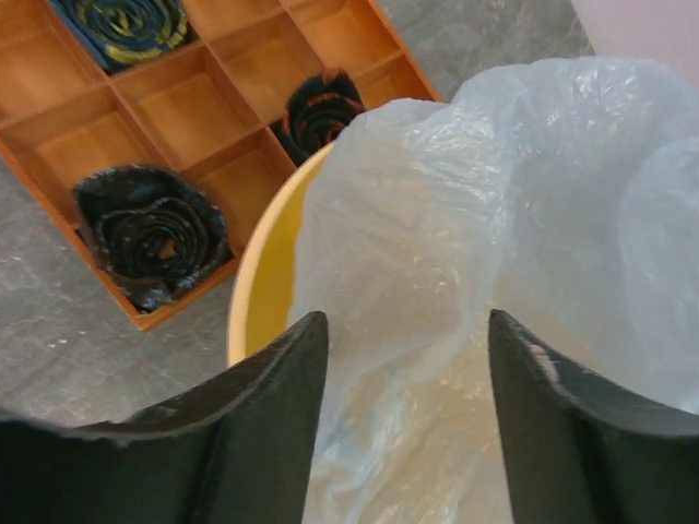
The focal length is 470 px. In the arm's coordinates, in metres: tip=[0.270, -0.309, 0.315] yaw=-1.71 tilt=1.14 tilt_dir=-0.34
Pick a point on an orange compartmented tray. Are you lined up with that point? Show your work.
Orange compartmented tray: pixel (46, 115)
Going straight down, the gripper lands at: (384, 327)
Offset right in the image ≈ -0.180 m
Offset up in the image ≈ 0.170 m
Image right, in the arm's axes = (cos(yaw), sin(yaw)) = (cos(-1.71), sin(-1.71)) = (-0.139, -0.990)
Image up, in the arm's axes = (-sin(yaw), cos(yaw)) = (0.990, -0.139)
Move = offset right × image right + offset up × image up = -0.180 × (-0.139, -0.990) + 0.170 × (0.990, -0.139) = (0.193, 0.155) m
New position = tip + move = (0.270, -0.309) + (0.193, 0.155) = (0.463, -0.154) m
Distance to move = √(0.193² + 0.155²) = 0.248 m
Lined up (within 0.02 m)? 0.248 ≥ 0.02, so no
